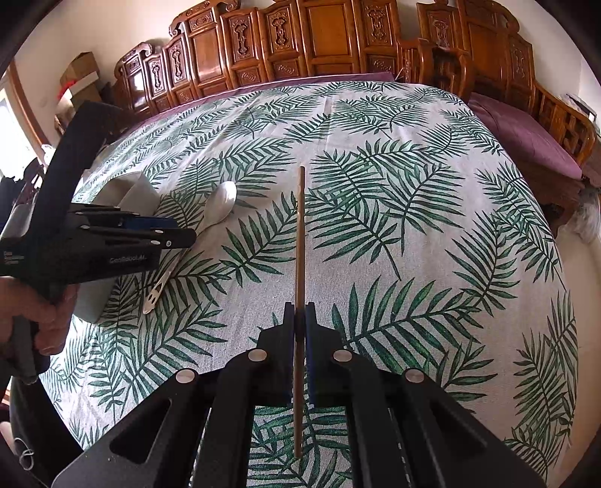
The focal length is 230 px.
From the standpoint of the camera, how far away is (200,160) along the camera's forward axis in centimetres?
32.2

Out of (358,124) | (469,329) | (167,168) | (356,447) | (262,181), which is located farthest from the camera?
(167,168)

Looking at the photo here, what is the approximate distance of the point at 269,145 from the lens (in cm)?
30.5

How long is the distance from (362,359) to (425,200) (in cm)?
18.5

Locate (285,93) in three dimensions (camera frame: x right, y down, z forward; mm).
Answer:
(-32, -378, 453)

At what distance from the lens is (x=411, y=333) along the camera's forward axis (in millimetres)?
139

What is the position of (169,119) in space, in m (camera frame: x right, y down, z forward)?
(-0.417, -0.431, 0.567)

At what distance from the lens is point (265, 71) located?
93.7cm

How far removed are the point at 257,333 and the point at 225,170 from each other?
0.22 m

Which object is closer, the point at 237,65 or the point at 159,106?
the point at 237,65

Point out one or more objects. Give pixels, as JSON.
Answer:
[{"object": "wooden chopstick", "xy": [299, 233]}]

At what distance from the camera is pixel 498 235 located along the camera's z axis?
163mm

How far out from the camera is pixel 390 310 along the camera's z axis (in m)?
0.15

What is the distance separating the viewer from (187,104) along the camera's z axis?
3.541 ft

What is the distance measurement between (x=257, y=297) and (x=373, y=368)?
4.72 inches

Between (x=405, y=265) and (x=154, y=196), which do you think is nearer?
(x=405, y=265)

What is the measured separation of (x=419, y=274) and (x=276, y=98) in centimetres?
48.4

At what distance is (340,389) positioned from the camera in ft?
0.22
